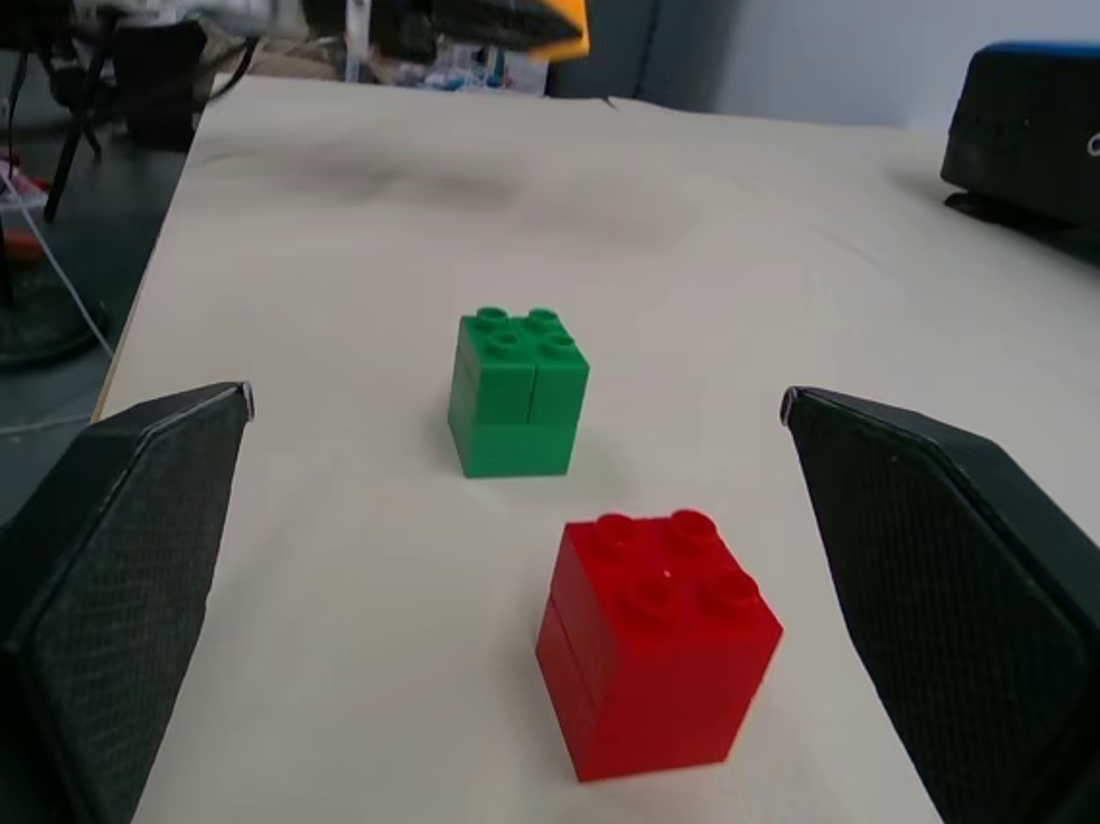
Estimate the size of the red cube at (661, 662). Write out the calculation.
Real size ≈ 4.7 cm
Edges: (641, 519), (676, 766)
Apparent size = √((676 − 641)² + (766 − 519)²) = 249 px
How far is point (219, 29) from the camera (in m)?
0.371
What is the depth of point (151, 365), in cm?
26.0
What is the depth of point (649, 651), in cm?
12.8
